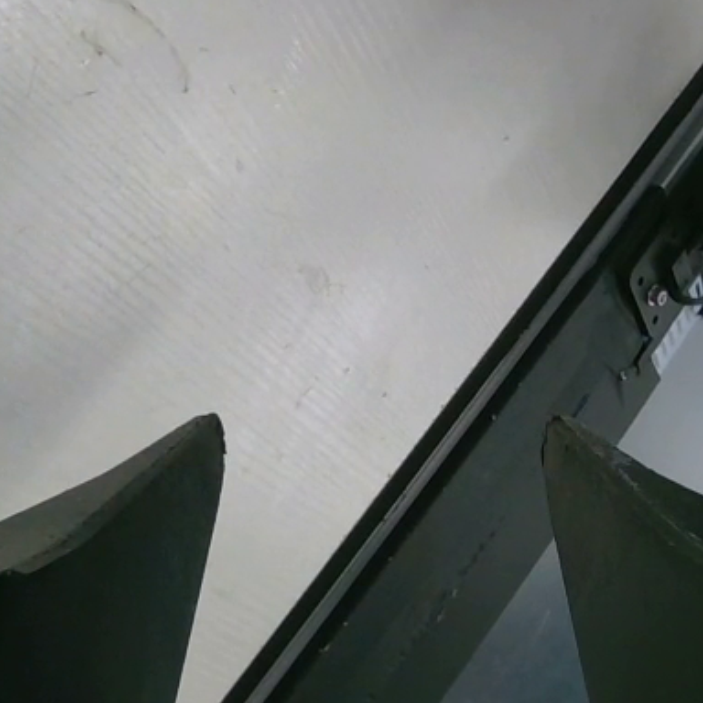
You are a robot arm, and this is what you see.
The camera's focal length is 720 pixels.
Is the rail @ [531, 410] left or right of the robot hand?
Right!
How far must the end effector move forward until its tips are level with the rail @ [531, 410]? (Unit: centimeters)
It's 15.7 cm.
